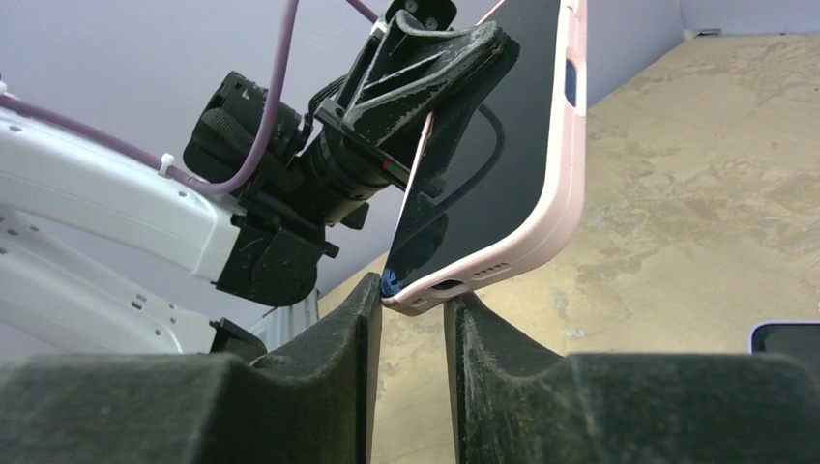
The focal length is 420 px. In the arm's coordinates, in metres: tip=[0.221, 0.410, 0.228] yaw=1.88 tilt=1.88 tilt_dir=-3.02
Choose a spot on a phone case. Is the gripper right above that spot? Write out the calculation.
Phone case: pixel (537, 242)
Where the gripper would land: (413, 281)
Gap right in the picture ~ 0.046 m
Gap up in the picture ~ -0.044 m (measured in the arm's xy plane; from this camera angle, the point appears above the landing spot)
Picture right, in the arm's axes = (cos(yaw), sin(yaw)) = (cos(1.88), sin(1.88)) = (-0.304, 0.953)
Picture up, in the arm's axes = (-sin(yaw), cos(yaw)) = (-0.953, -0.304)
Move = gap right * picture right + gap up * picture up = 0.046 * (-0.304, 0.953) + (-0.044) * (-0.953, -0.304) = (0.028, 0.057) m
New position = tip + move = (0.221, 0.410) + (0.028, 0.057) = (0.249, 0.467) m
Distance to move = sqrt(0.028**2 + 0.057**2) = 0.064 m
Lined up (within 0.02 m)? 0.064 >= 0.02, so no
